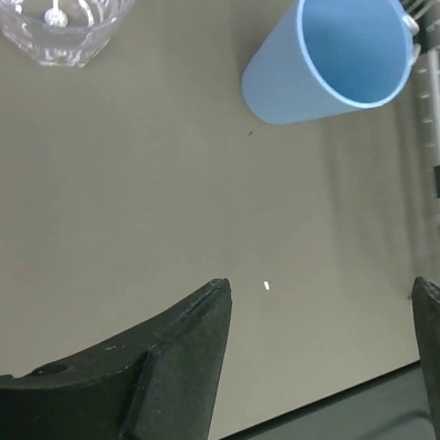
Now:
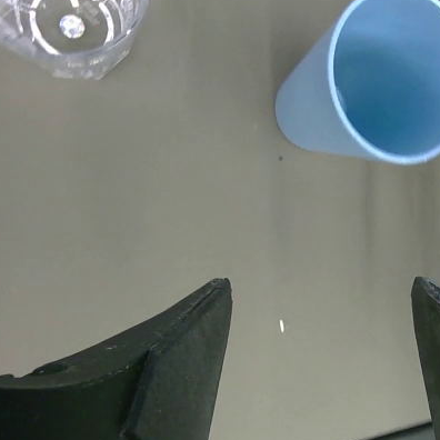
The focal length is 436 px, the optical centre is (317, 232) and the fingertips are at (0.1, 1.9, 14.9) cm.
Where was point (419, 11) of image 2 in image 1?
out of view
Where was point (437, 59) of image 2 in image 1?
[379, 31]
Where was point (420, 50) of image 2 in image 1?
[365, 24]
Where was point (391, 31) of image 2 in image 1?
[340, 9]
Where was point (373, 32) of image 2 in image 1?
[326, 11]
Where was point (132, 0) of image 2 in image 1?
out of view
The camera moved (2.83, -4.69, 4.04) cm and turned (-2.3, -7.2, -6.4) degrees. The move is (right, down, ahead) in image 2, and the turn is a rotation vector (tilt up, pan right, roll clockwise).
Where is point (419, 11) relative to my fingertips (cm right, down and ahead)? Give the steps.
Same point in image 1: out of view, so can't triangulate
Estimated depth ~ 22.8 cm
Right of the camera ~ 5.4 cm
Down from the camera ~ -11.7 cm
Offset = (right, down, depth) - fingertips = (5.4, -11.7, 22.8) - (0.1, 1.9, 14.9) = (5.3, -13.6, 7.9) cm
If I closed now, would that point be between the fingertips? no
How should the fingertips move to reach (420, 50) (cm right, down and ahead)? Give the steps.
Same point in image 1: (365, 24)
Lens distortion: small
With the camera's turn undone = (365, 24) rotated by (2.3, 7.2, 6.4) degrees = (448, 6)
Shift in y = 6 - 50 = -44 px
Pixels from centre = 6 - 232 = -226 px
Depth = (focal length * move down - pixels from centre * move ahead) / shift = (436 * (-4.69) - (-226) * 4.04) / (-44) = (-2044.84 - (-913.04)) / (-44) = -1131.8 / (-44) = 25.7 cm
Right of the camera ~ 6.1 cm
Down from the camera ~ -10.9 cm
Offset = (right, down, depth) - fingertips = (6.1, -10.9, 25.7) - (0.1, 1.9, 14.9) = (6.0, -12.8, 10.8) cm
If I closed now, would that point be between the fingertips? no
